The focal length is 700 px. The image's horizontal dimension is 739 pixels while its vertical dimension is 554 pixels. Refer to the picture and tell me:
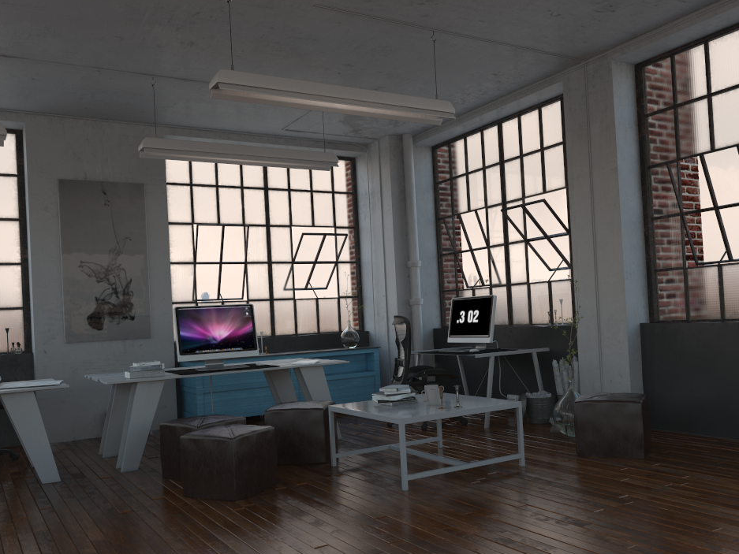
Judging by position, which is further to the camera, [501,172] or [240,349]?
[501,172]

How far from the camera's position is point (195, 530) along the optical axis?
3.64 m

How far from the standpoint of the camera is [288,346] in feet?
27.5

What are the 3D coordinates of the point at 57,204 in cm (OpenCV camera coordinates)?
(-312, -72, 705)

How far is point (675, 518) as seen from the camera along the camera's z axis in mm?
3404

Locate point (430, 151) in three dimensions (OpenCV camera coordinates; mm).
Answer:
(759, -1564, 8799)

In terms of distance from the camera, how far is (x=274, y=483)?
14.9 ft

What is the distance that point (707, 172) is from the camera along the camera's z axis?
552 cm

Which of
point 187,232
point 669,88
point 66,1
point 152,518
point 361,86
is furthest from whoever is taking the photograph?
point 187,232

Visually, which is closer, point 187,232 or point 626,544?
point 626,544

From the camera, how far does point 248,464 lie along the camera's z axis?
14.1 feet

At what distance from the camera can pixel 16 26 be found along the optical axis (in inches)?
198

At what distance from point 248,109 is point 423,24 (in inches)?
99.0

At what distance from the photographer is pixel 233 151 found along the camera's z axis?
6.36m

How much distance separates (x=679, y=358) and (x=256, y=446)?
3509 mm

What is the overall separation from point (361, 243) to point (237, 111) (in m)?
2.54

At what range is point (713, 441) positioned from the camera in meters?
5.24

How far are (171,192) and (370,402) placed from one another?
13.3 feet

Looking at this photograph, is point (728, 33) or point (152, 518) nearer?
point (152, 518)

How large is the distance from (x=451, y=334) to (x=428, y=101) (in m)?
2.89

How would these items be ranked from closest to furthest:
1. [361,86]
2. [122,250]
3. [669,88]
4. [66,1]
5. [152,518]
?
[152,518]
[66,1]
[669,88]
[361,86]
[122,250]

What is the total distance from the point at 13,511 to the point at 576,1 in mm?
5080

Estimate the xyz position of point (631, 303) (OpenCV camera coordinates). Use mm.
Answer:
(2241, 223, 5968)
